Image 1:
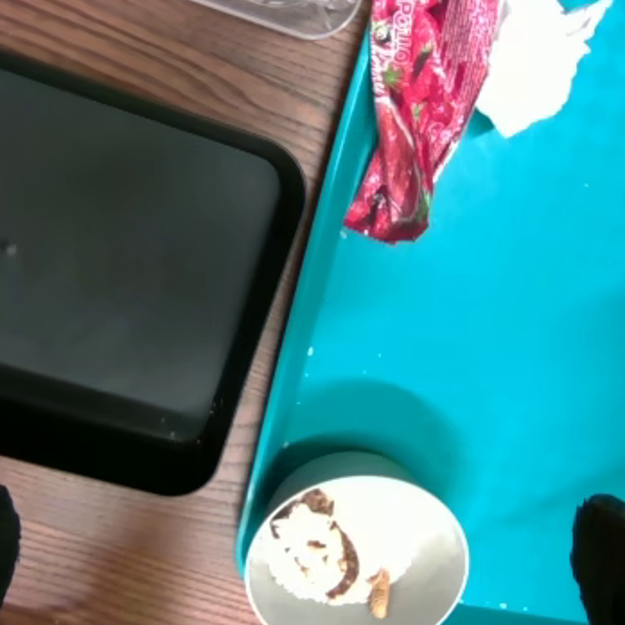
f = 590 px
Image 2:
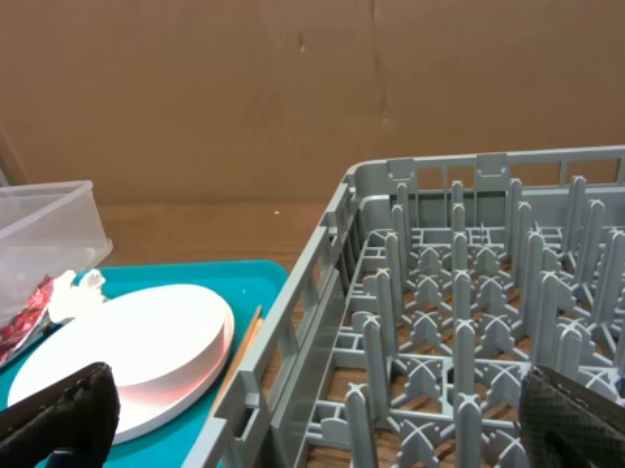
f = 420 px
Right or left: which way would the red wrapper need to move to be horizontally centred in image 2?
right
